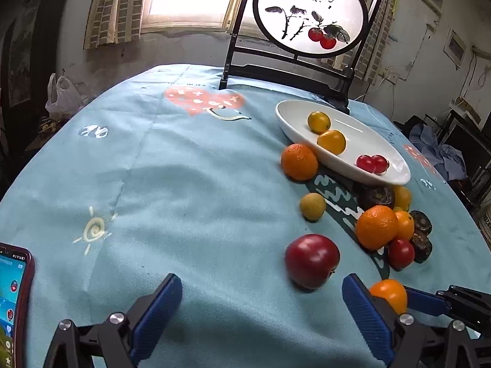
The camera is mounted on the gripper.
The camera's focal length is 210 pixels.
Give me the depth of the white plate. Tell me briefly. 31.7 cm, roughly.
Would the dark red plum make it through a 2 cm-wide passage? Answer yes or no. No
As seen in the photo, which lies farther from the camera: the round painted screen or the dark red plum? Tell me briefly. It would be the round painted screen.
